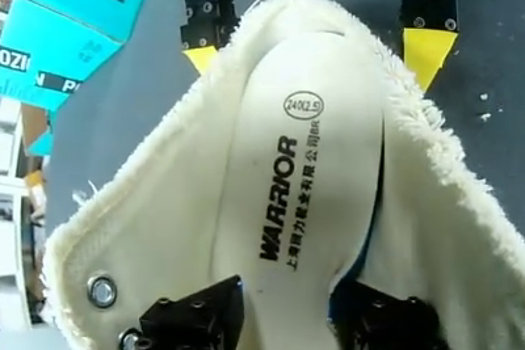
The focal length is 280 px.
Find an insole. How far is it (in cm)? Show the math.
Position in the image: (298, 199)
Opposite edges: (217, 230), (362, 247)
Size in the image = √((362 - 217)² + (247 - 230)²) = 146 px
True size ≈ 5.8 cm
Distance from the camera = focal length · true size / size in the image = 280 · 5.8 / 146 = 11.1 cm
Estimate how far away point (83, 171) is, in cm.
26.1
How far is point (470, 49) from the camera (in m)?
0.101
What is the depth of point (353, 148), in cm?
9.9
